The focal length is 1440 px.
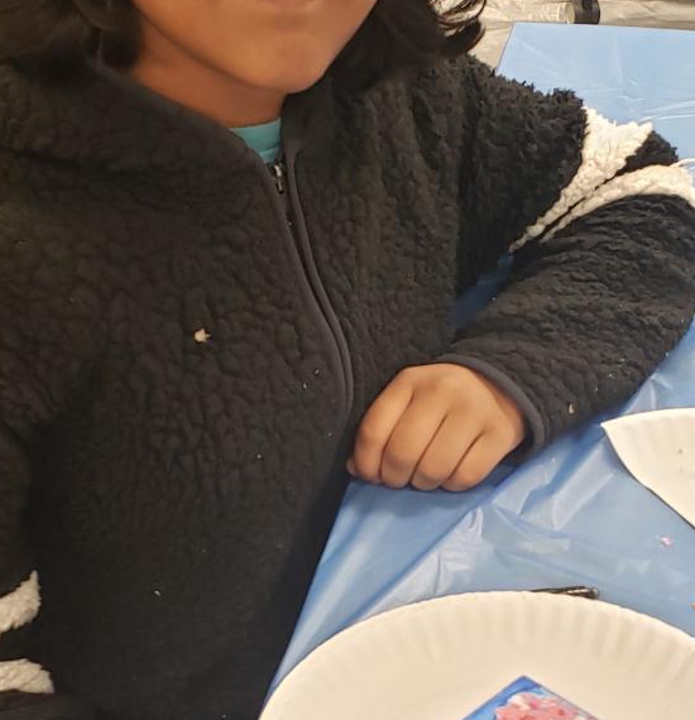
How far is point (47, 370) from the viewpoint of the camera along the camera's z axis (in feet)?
2.52

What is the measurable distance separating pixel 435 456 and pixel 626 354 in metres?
0.16

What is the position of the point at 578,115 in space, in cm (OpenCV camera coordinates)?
(17, -18, 106)

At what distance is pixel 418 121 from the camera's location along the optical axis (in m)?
1.01

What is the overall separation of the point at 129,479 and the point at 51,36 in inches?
9.8

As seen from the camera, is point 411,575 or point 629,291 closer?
point 411,575

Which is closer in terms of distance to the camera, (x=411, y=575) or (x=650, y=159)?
(x=411, y=575)

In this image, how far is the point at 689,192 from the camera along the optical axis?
1024 mm

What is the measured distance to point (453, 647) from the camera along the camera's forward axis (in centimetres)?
72

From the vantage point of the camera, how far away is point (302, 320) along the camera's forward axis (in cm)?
86

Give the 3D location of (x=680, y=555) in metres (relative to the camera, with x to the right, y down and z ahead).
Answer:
(0.18, 0.11, 0.78)

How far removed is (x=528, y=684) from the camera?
70 centimetres

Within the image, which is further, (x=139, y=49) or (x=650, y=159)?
(x=650, y=159)

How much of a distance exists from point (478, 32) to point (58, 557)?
0.45 m

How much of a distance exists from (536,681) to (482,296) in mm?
443

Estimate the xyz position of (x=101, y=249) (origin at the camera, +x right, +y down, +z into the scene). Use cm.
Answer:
(-13, -6, 78)

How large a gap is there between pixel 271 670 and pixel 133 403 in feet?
0.77

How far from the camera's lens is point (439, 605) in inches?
28.6

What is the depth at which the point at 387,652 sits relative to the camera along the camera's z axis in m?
0.71

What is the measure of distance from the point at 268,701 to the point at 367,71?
1.39 ft

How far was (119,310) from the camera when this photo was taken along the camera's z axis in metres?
0.79
